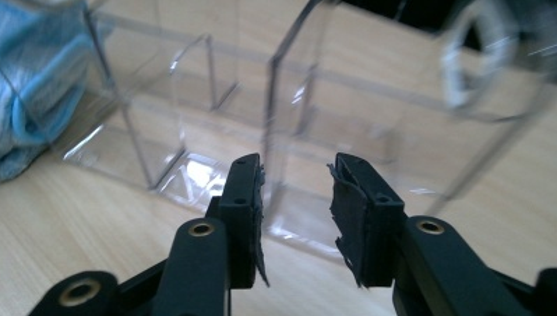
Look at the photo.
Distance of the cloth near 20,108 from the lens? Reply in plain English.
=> Maybe 194mm.
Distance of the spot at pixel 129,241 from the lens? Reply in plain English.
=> Maybe 184mm.
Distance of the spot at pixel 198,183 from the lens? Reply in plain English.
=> Maybe 220mm.
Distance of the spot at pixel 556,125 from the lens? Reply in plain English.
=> Maybe 317mm.
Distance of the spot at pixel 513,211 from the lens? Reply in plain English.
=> Maybe 231mm.
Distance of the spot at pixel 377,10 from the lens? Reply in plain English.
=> Maybe 2030mm.
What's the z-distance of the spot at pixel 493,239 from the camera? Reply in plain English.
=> Its depth is about 212mm.
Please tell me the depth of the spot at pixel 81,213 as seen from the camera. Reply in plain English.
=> 193mm from the camera.
